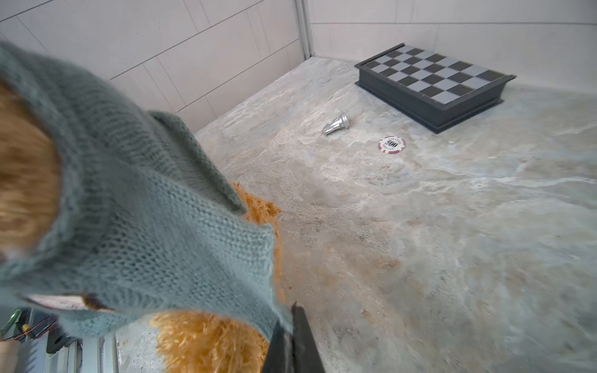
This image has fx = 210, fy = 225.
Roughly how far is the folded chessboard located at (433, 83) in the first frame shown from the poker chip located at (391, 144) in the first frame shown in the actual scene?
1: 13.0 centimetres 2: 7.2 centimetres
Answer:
1
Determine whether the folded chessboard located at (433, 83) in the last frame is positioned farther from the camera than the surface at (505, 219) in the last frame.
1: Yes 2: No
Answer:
1
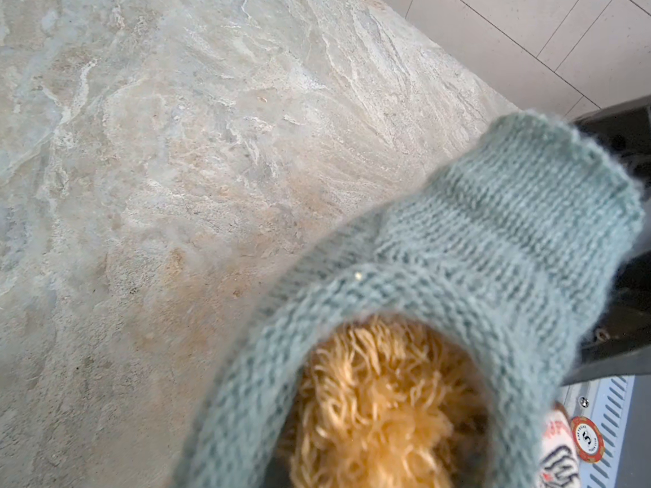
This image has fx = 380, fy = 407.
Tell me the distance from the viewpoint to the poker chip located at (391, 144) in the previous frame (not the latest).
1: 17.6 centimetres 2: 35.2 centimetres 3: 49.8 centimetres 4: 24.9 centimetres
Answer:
2
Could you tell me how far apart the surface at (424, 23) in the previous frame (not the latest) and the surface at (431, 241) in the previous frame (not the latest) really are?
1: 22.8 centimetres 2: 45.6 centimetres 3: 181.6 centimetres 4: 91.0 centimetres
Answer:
2
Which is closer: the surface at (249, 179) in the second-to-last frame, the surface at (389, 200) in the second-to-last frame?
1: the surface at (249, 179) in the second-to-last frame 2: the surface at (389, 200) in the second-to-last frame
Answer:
2
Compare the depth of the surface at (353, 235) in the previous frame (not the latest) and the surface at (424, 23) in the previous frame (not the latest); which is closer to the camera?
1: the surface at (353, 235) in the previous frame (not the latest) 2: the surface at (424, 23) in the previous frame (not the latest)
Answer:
1
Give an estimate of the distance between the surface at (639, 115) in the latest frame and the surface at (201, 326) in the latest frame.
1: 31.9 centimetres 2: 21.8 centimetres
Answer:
1
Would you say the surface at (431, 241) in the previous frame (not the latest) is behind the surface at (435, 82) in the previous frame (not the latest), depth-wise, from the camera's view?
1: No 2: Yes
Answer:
1
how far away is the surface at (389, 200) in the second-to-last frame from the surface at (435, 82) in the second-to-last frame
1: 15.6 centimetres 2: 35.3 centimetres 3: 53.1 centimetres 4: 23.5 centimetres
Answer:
4
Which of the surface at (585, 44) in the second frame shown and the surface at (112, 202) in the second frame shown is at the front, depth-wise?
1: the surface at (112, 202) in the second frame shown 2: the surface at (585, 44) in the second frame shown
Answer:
1
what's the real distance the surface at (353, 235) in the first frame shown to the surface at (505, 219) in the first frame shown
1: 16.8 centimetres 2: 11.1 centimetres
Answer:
1
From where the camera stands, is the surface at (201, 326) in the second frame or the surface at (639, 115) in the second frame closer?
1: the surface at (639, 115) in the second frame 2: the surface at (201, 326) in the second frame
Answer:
1
